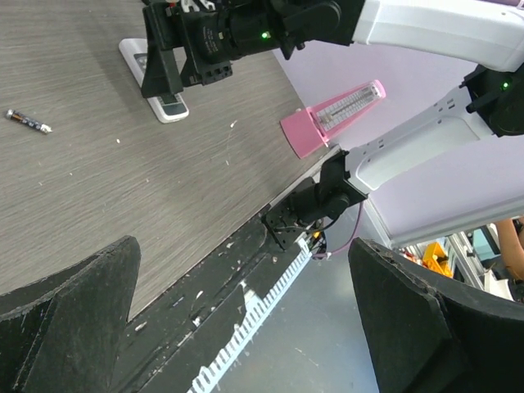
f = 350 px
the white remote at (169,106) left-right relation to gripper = left
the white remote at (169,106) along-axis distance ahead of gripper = 351 millimetres
